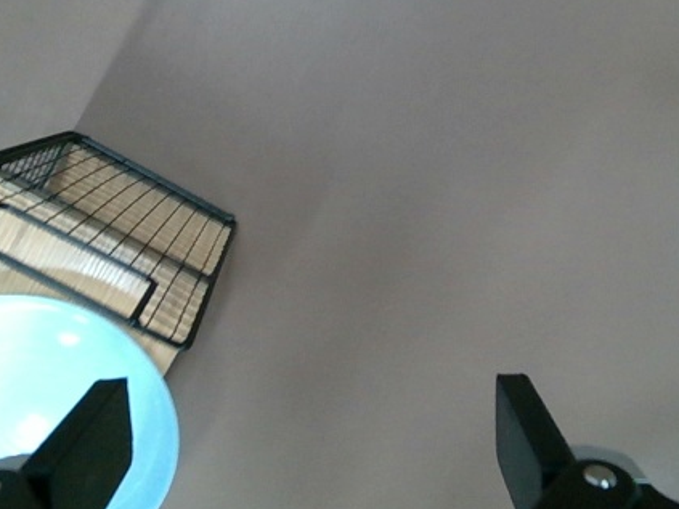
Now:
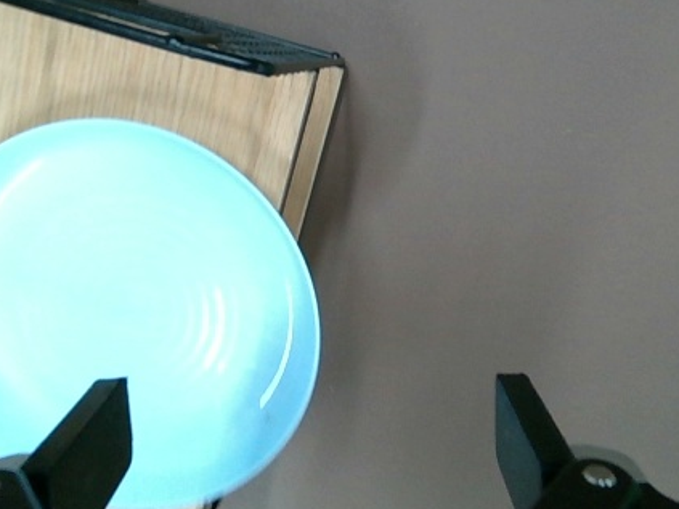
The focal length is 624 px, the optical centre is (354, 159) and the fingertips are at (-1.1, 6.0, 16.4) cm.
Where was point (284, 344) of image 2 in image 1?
[146, 466]
